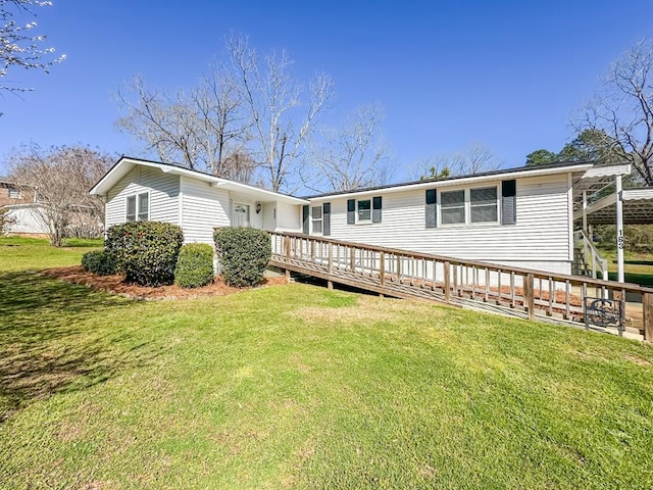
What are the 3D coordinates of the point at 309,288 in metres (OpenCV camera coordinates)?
(-0.49, 1.27, 8.24)

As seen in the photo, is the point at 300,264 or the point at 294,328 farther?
the point at 300,264

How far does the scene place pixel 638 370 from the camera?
3.45 metres

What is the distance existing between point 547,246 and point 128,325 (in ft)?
34.9

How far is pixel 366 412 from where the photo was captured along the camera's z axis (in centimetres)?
262

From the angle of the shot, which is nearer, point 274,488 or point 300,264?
point 274,488

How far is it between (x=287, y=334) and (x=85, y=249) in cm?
1685

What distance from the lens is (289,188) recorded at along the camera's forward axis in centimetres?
2559

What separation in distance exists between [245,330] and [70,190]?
19.8m

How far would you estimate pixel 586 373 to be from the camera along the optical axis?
10.9ft

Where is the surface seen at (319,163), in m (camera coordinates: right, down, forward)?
(-0.59, -7.26, 25.27)

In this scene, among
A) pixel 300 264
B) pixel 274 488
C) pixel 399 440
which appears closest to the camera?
pixel 274 488

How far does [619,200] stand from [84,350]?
36.0ft

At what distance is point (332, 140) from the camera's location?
2467 centimetres

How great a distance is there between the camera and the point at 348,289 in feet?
28.7

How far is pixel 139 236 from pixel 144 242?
0.21 metres

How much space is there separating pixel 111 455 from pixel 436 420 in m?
2.61

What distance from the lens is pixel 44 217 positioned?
17.1 metres

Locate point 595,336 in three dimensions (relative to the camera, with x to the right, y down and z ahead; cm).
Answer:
(431, 147, 453)

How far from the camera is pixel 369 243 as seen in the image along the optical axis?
1170 centimetres

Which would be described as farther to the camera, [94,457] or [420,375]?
[420,375]

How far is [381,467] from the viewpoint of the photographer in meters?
2.03

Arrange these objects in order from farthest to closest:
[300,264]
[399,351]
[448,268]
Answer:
[300,264] → [448,268] → [399,351]
